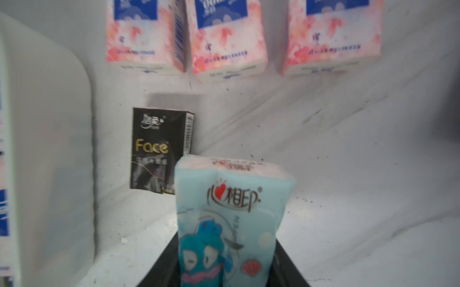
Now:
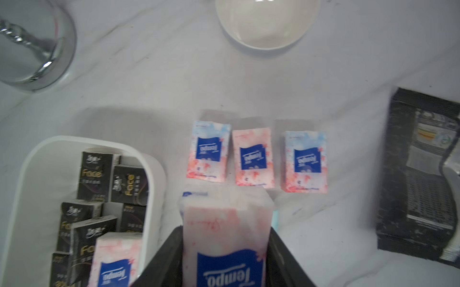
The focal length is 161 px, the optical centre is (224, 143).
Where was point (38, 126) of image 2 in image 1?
out of view
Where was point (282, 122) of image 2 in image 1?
out of view
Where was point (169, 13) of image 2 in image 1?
out of view
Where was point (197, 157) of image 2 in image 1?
[116, 17]
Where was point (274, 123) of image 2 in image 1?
out of view
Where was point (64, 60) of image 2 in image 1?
out of view
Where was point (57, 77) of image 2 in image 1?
out of view
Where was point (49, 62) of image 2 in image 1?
out of view
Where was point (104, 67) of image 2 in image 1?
out of view
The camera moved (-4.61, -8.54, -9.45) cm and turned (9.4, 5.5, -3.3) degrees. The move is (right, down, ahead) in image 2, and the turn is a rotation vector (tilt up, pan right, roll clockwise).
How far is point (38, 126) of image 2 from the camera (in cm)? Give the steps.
Match in image 1: out of view, so can't triangulate
Depth by eye: about 26.3 cm
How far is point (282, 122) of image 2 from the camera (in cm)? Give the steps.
Match in image 1: out of view, so can't triangulate
Depth by eye: about 23.9 cm
